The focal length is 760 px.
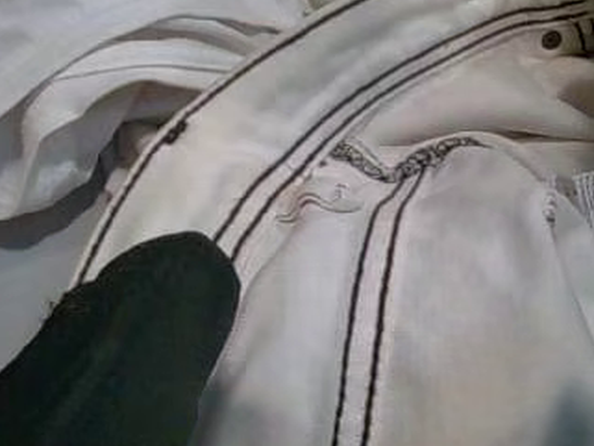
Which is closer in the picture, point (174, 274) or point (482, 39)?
point (174, 274)

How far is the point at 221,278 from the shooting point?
0.101 meters

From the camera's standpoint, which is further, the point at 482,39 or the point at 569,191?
the point at 482,39

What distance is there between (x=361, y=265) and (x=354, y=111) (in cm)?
9.1

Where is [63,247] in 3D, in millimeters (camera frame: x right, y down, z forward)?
(-67, 7, 229)

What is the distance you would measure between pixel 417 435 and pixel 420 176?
0.079 meters

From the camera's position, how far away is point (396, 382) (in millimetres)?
148

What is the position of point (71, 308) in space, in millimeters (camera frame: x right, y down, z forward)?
(-23, 9, 81)

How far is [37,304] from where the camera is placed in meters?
0.211

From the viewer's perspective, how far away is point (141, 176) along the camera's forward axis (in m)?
0.198

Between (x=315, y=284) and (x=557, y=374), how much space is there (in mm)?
54

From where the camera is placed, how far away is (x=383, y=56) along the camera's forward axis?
25.2 centimetres

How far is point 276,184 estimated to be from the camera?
0.657 ft

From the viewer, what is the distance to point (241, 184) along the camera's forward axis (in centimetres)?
19.8

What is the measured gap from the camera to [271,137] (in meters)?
0.219

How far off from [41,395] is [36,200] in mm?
160

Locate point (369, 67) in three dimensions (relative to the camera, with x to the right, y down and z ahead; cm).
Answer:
(2.5, -5.2, 25.0)

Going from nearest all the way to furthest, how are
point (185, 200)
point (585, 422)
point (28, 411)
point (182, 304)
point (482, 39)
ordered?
point (28, 411)
point (182, 304)
point (585, 422)
point (185, 200)
point (482, 39)

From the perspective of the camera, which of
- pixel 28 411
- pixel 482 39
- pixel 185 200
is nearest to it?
pixel 28 411

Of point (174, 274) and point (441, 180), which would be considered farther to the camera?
point (441, 180)

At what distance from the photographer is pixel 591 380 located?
0.147m

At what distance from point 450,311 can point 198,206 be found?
70 millimetres

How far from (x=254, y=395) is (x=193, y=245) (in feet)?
0.208
